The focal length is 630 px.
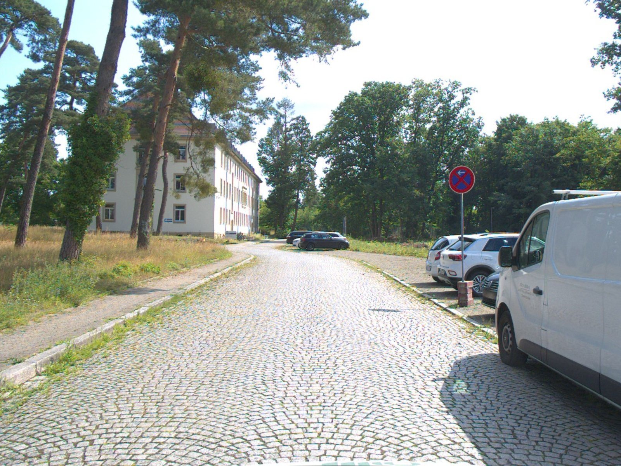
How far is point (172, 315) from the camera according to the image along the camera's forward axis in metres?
11.8

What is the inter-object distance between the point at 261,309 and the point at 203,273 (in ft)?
32.3

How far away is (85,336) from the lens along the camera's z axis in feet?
29.3

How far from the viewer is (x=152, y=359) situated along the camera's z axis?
7.73 m

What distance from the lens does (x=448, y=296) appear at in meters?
15.9

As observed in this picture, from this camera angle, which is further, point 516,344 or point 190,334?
point 190,334

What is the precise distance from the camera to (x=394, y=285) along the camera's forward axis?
19.1 meters

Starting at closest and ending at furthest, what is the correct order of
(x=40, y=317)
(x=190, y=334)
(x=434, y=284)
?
(x=190, y=334) → (x=40, y=317) → (x=434, y=284)

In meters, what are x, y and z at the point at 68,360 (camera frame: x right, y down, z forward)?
(-2.91, 1.45, 7.67)

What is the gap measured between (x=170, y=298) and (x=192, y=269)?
9.57 meters

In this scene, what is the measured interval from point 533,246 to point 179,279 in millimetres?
13966

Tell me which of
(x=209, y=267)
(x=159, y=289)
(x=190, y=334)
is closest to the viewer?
(x=190, y=334)

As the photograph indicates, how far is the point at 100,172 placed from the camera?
18117 mm

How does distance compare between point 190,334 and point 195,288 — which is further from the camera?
point 195,288

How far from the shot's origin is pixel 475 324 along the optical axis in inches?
447

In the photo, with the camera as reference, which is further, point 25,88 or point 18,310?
point 25,88

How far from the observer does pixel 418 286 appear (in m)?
18.9

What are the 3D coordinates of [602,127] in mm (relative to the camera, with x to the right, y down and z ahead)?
(31273, -10748, 65791)

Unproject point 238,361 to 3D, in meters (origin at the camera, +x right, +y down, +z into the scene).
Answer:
(-0.87, 1.47, 7.57)

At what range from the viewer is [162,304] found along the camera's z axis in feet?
42.7

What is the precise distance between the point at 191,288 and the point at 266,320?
5977 mm

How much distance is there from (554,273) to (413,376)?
1.84 meters

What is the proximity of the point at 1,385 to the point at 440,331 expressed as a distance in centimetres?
648
